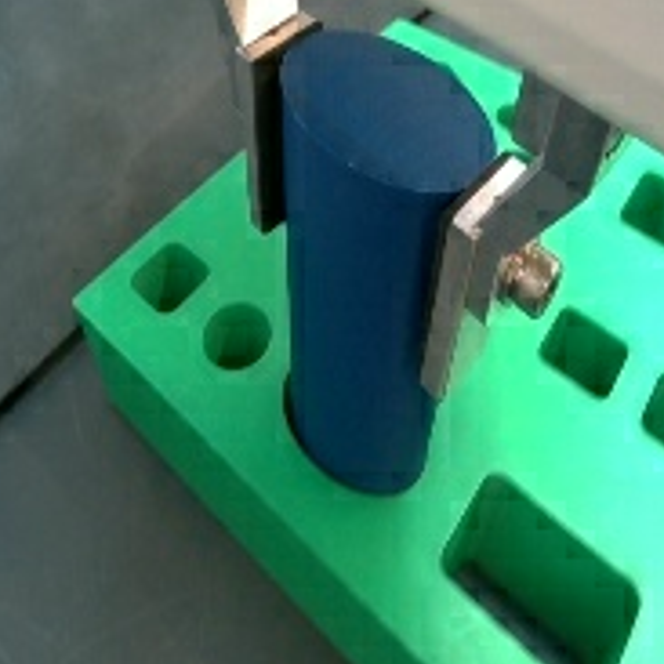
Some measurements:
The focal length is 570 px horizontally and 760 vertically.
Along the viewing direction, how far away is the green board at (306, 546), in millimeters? 174 mm
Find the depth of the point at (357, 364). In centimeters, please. 14.4 cm
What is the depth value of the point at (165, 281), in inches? 9.9 in
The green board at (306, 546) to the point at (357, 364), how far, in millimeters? 55 mm
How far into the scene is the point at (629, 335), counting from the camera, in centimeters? 21.7 cm
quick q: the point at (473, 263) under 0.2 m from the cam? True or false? true
